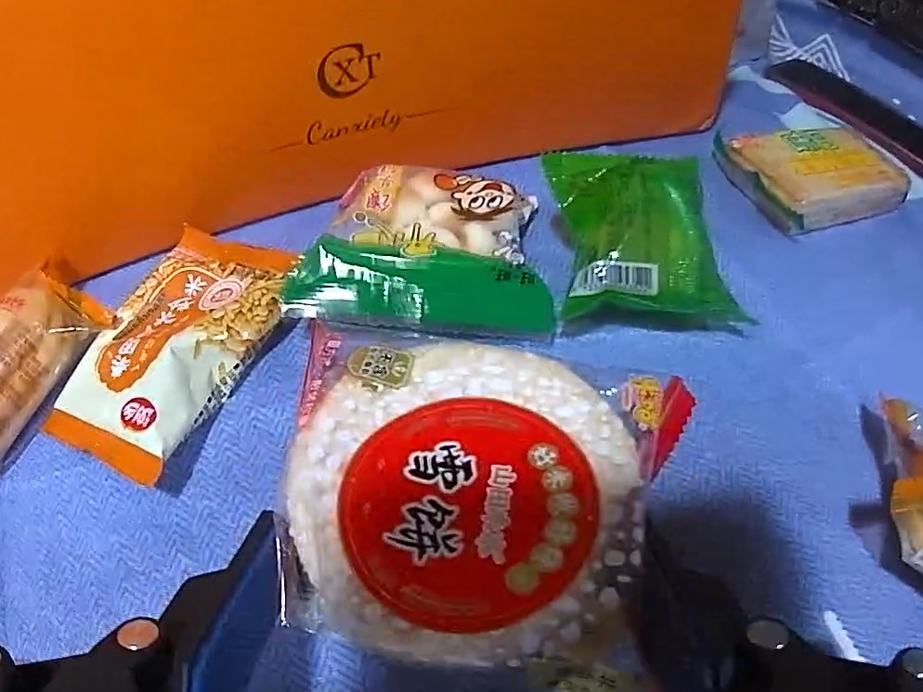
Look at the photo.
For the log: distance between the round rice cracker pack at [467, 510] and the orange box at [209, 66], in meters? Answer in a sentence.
distance from the round rice cracker pack at [467, 510] to the orange box at [209, 66] is roughly 0.147 meters
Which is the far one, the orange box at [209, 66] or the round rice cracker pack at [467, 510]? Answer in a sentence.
Given the orange box at [209, 66] and the round rice cracker pack at [467, 510], the farther one from the lens is the orange box.
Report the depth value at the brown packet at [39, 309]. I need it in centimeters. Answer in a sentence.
In camera coordinates, the brown packet at [39, 309] has a depth of 14.1 centimeters.
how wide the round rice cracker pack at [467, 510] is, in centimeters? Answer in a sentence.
Edge to edge, the round rice cracker pack at [467, 510] spans 7.2 centimeters.
